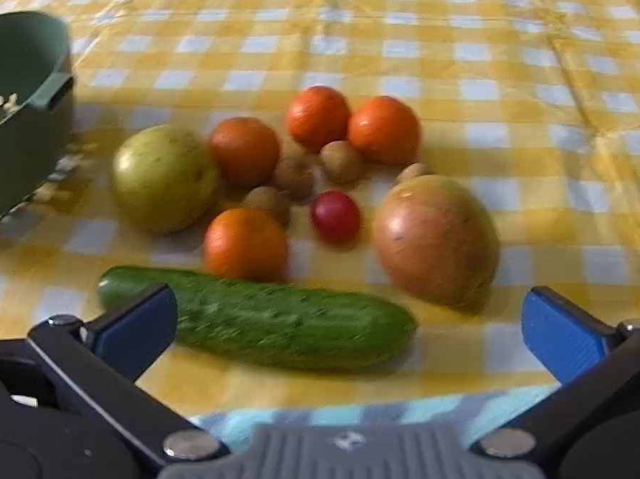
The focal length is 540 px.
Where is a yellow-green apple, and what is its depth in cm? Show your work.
Location: (166, 178)
Endpoints: (146, 128), (182, 230)
Apparent span = sqrt((182 - 146)**2 + (230 - 128)**2) = 108 px
Physical span ~ 6.0 cm
Depth = focal length * physical span / apparent span = 540 * 6.0 / 108 = 30.0 cm
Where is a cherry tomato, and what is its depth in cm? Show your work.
Location: (336, 218)
Endpoints: (324, 192), (349, 242)
Apparent span = sqrt((349 - 324)**2 + (242 - 192)**2) = 56 px
Physical span ~ 3.1 cm
Depth = focal length * physical span / apparent span = 540 * 3.1 / 56 = 29.9 cm
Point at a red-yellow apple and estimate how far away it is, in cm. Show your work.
Location: (435, 239)
Endpoints: (372, 222), (499, 256)
Apparent span = sqrt((499 - 372)**2 + (256 - 222)**2) = 131 px
Physical span ~ 6.4 cm
Depth = focal length * physical span / apparent span = 540 * 6.4 / 131 = 26.4 cm
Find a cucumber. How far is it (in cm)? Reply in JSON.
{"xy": [274, 318], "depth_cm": 23.1}
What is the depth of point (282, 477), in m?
0.050
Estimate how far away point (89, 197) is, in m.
0.328
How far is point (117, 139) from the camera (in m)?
0.371
